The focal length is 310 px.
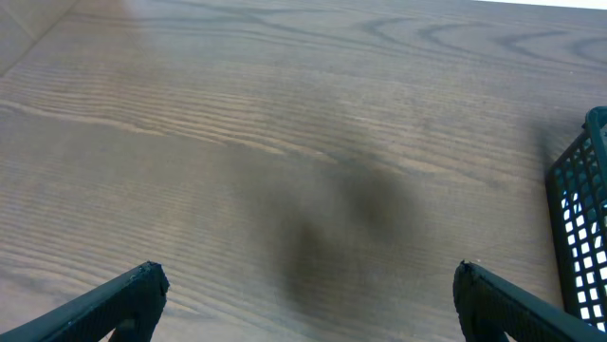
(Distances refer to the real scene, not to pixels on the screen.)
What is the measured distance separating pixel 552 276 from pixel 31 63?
721 millimetres

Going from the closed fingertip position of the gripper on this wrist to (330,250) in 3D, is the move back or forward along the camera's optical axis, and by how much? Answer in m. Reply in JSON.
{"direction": "forward", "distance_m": 0.205}

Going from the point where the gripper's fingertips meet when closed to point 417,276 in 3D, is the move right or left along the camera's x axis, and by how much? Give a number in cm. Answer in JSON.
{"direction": "right", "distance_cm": 10.4}

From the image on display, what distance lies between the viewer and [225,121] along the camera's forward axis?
389mm

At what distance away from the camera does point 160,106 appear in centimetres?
40.6

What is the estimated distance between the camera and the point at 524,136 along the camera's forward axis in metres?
0.357

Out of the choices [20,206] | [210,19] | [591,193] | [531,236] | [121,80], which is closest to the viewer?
[591,193]

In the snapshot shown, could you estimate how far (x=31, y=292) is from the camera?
0.293m

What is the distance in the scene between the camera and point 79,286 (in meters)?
0.293

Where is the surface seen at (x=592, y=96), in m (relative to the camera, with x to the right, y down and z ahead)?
(0.358, -0.094, 0.382)

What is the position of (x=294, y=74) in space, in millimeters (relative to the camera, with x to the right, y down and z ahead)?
(-16, -133, 425)

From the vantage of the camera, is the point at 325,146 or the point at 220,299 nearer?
the point at 220,299

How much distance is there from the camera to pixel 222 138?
37.6 centimetres

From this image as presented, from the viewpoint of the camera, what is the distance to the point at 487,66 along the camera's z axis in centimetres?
41.7

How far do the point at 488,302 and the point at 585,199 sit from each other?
0.259 metres

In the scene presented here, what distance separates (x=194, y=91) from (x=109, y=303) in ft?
1.265

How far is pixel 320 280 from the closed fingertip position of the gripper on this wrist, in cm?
20.3

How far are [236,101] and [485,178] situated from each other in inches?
12.24

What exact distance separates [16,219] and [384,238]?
394 millimetres

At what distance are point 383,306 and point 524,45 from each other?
419mm

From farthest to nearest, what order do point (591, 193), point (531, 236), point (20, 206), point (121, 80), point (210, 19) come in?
point (210, 19) → point (121, 80) → point (20, 206) → point (531, 236) → point (591, 193)

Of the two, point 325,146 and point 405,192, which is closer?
point 405,192

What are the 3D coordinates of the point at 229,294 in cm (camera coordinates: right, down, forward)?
(-7.1, 11.4, 28.4)

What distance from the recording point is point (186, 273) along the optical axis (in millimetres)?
295

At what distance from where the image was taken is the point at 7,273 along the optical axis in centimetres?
30.3

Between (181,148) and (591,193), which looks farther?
(181,148)

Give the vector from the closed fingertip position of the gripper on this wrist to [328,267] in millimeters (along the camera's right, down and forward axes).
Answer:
(22, 57, 197)
